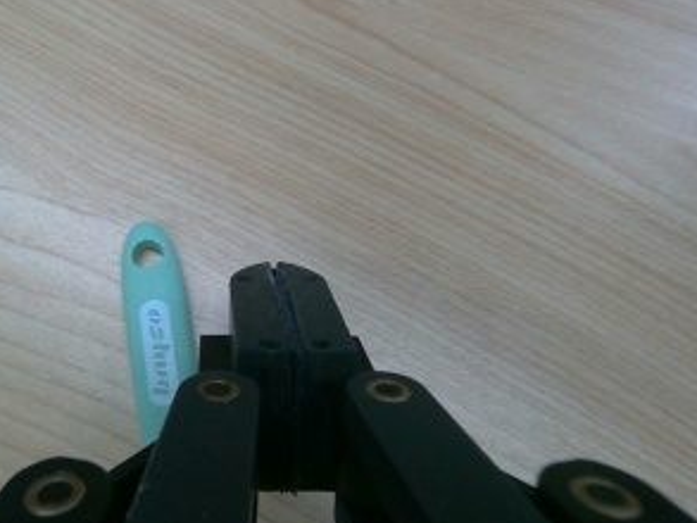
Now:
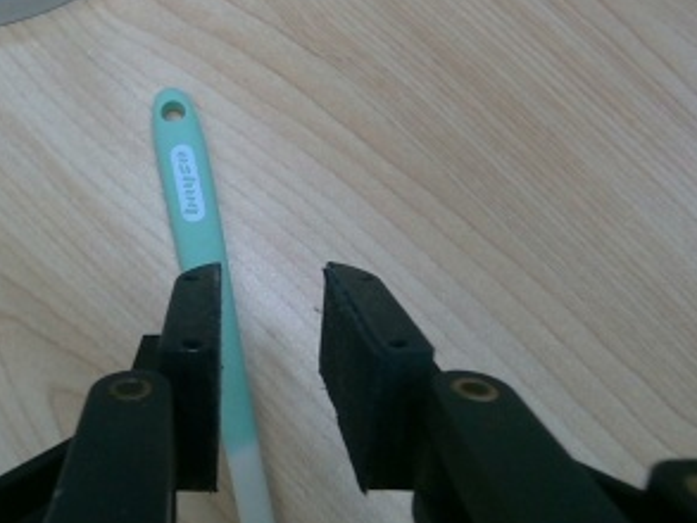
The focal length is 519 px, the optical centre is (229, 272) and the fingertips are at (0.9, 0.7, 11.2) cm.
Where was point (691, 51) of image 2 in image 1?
[512, 77]
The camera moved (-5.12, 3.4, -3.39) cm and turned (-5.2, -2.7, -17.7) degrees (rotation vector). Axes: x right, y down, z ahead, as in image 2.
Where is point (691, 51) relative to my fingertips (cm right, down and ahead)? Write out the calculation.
Match in image 1: (512, 77)
Lens distortion: small
Corrected for the turn = (512, 77) rotated by (5.2, 2.7, 17.7) degrees = (611, 122)
Parallax in x = 611 - 691 = -80 px
Pixels from centre = 611 - 229 = 382 px
Depth = (focal length * move right - pixels from centre * move ahead) / parallax = (519 * (-5.12) - 382 * (-3.39)) / (-80) = (-2657.28 - (-1294.98)) / (-80) = -1362.3 / (-80) = 17.0 cm
Right of the camera = (x - centre x) * depth / focal length = (691 - 229) * 17.0 / 519 = 15.1 cm
Down from the camera = (y - centre y) * depth / focal length = (51 - 272) * 17.0 / 519 = -7.2 cm
Offset = (right, down, depth) - fingertips = (15.1, -7.2, 17.0) - (0.9, 0.7, 11.2) = (14.2, -7.9, 5.8) cm
Between the fingers? no
